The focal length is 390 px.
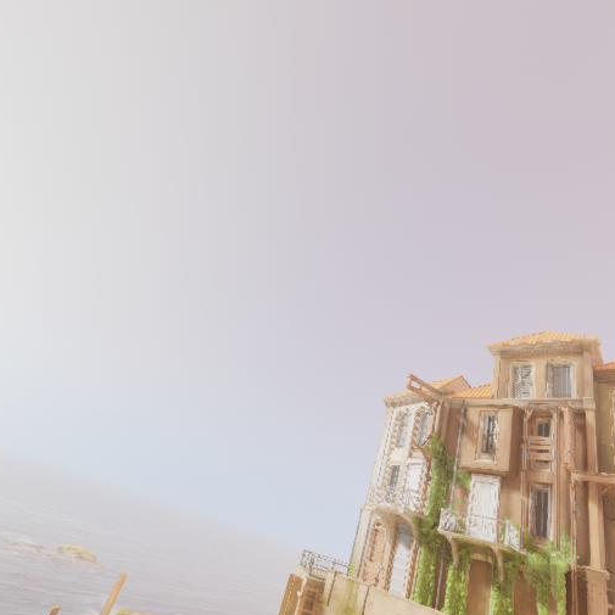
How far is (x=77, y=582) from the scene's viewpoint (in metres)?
42.5

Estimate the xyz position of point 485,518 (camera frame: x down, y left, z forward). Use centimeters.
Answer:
(1181, -994, 2026)

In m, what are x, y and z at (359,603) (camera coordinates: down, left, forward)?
(14.11, -2.54, 17.47)

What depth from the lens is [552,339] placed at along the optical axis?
23.6m

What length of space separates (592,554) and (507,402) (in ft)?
28.3

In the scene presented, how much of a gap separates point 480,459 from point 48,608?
1460 inches

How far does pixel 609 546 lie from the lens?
17.6 m

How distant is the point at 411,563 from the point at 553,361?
14.8m

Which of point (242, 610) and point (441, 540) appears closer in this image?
point (441, 540)

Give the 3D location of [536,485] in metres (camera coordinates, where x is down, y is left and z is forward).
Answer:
(9.87, -12.63, 19.92)

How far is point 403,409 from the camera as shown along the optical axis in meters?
29.1

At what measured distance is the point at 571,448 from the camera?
61.4 feet

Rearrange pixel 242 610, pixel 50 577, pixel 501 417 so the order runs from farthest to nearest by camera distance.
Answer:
pixel 242 610 > pixel 50 577 > pixel 501 417

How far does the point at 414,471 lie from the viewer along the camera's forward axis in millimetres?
24914

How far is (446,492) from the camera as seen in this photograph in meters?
22.4

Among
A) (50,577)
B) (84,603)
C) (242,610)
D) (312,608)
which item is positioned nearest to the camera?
(312,608)

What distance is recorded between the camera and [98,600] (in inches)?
1509

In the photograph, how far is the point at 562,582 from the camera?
16.3 meters

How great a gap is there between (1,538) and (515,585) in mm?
58374

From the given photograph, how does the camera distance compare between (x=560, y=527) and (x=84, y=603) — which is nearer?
(x=560, y=527)

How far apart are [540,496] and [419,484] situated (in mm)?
6915

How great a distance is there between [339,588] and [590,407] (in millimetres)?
16545

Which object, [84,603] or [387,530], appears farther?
[84,603]
